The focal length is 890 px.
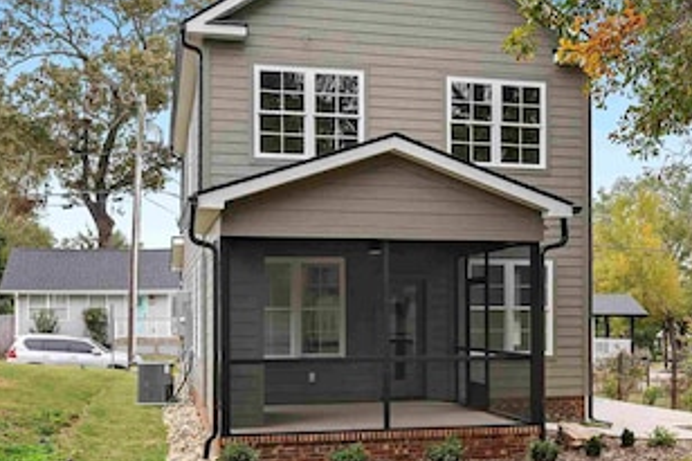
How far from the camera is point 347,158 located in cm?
1151

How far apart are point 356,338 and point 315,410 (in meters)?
1.58

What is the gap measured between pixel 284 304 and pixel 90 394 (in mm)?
8395

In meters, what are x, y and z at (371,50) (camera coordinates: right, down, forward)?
(0.44, -2.88, 14.75)

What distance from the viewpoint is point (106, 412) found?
59.4 ft

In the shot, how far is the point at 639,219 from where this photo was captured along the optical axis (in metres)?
41.4

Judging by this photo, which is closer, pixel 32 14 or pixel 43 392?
pixel 43 392

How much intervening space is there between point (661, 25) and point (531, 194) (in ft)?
11.8

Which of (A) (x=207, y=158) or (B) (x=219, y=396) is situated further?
(A) (x=207, y=158)

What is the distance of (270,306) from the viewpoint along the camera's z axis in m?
14.9

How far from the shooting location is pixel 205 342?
51.6ft

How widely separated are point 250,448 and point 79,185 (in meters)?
34.3

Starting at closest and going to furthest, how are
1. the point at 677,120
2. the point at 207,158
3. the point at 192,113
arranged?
1. the point at 677,120
2. the point at 207,158
3. the point at 192,113

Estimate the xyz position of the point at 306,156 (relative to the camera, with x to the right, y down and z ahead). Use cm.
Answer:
(-59, -113, 1414)

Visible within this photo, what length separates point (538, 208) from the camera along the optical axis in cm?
1214

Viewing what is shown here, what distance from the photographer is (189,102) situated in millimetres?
17926

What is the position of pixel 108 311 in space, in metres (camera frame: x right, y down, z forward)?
(-10.07, 3.51, 38.88)

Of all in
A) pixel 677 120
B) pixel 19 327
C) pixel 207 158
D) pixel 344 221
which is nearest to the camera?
pixel 677 120

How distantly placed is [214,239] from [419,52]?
5.04 metres

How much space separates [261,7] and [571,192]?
590 cm

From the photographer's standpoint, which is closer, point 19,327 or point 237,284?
point 237,284

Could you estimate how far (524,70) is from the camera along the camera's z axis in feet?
49.9

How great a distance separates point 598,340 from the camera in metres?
41.0
